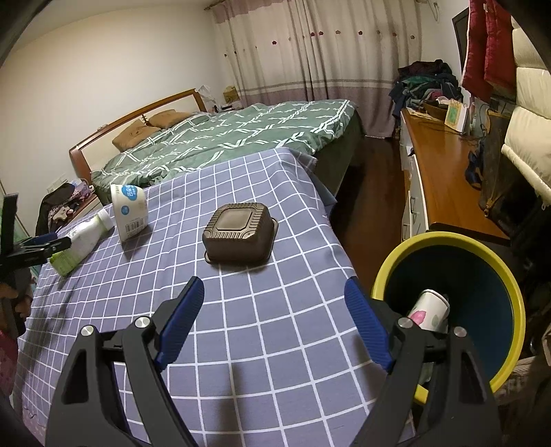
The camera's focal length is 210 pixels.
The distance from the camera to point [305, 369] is 11.5 centimetres.
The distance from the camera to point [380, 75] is 183.3 centimetres.
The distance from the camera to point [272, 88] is 258.5 centimetres.
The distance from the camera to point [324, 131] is 100.2 centimetres.
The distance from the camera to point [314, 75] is 222.9 centimetres.
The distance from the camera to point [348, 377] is 10.3 centimetres.
